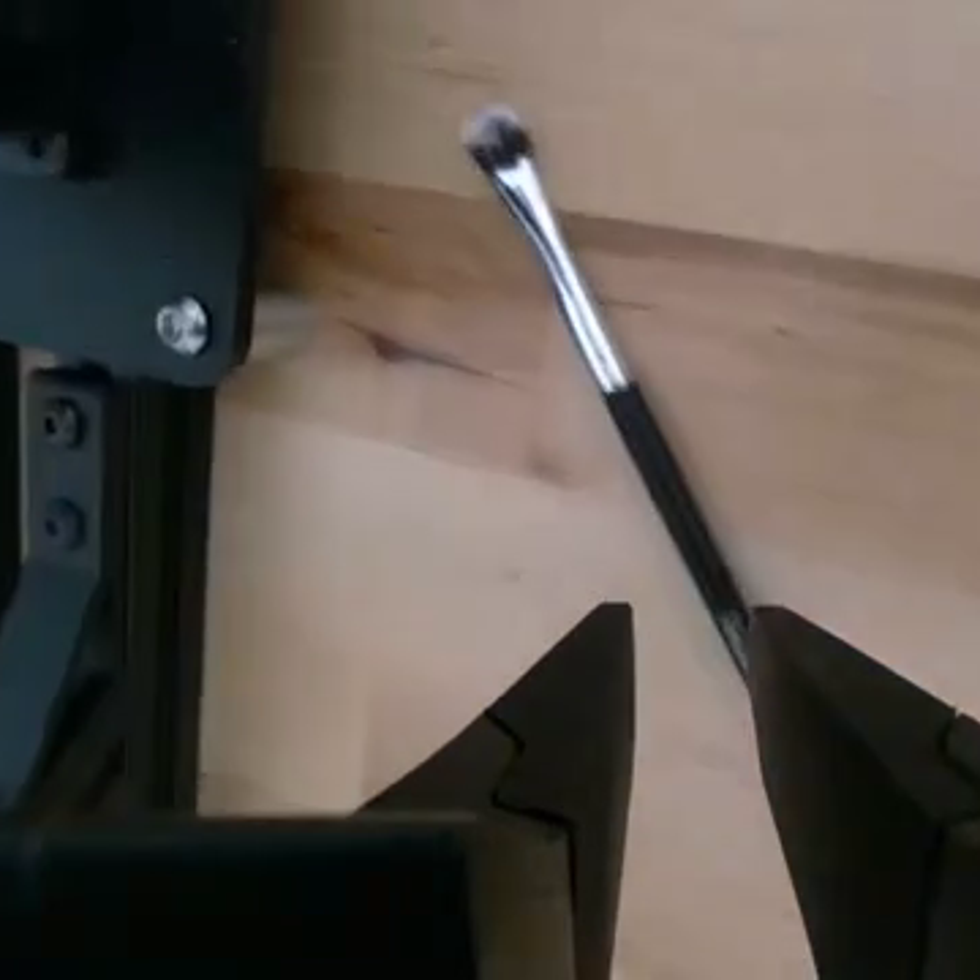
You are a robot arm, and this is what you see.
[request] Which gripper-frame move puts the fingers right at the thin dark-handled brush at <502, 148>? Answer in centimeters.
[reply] left 2.9 / up 6.0 / forward 6.2
